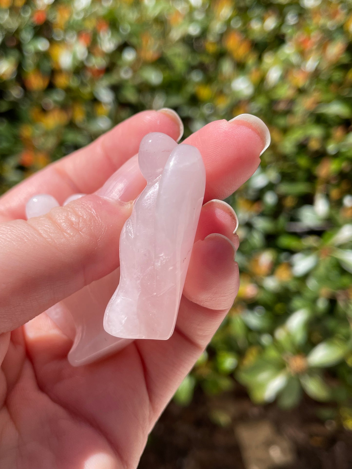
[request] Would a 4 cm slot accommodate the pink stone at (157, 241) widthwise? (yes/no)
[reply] Yes
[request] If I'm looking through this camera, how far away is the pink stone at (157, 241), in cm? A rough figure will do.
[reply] 13 cm
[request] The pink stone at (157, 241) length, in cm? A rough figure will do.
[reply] 5 cm
